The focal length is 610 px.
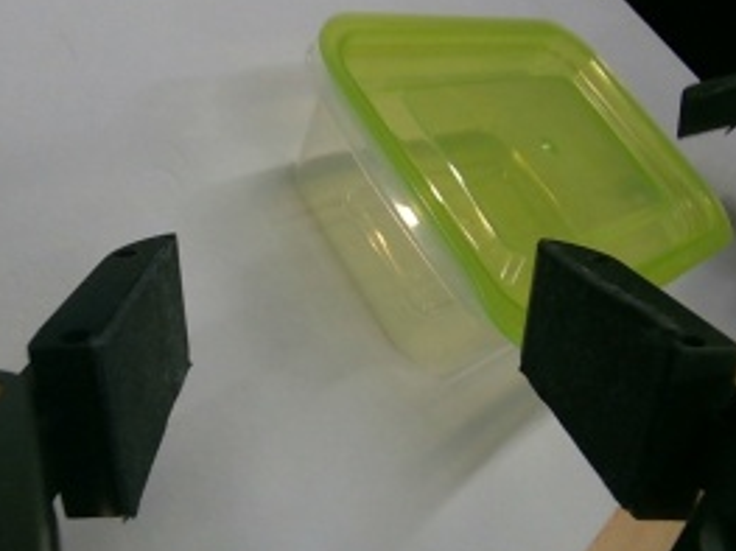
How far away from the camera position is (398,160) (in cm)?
16.2

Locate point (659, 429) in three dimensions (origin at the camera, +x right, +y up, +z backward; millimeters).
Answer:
(36, -19, -79)

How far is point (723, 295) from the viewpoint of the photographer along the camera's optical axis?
333 millimetres

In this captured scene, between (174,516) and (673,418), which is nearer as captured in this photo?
(673,418)

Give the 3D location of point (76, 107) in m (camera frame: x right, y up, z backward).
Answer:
(-0.086, 0.050, -0.174)

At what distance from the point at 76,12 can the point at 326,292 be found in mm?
124

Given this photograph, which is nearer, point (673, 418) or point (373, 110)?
point (673, 418)

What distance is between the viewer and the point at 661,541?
227mm

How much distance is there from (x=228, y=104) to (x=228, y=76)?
1.5 centimetres

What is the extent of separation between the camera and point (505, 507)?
17.8cm

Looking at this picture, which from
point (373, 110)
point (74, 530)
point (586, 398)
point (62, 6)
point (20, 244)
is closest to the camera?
point (586, 398)

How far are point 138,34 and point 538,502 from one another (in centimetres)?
20.1

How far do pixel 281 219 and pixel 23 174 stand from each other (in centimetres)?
7.5

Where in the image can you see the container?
(505, 158)

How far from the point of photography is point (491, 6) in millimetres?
377

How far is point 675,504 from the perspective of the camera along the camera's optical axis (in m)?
0.082

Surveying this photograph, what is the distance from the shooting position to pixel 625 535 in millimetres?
220

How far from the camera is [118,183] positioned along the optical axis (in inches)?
6.60
